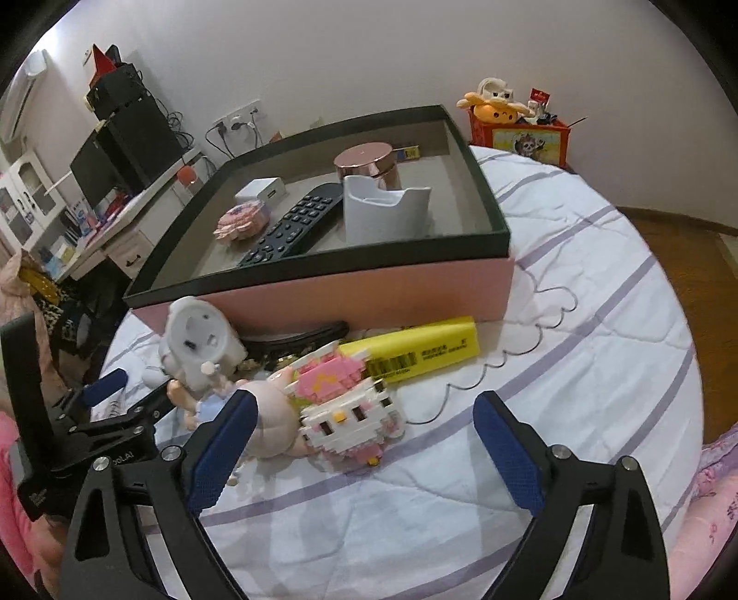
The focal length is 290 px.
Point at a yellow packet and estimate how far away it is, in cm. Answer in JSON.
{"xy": [416, 351], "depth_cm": 13.4}
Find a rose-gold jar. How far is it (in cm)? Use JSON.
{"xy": [375, 159], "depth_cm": 17.8}
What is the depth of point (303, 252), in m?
0.217
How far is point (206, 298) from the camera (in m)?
0.159
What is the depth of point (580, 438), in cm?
9.5
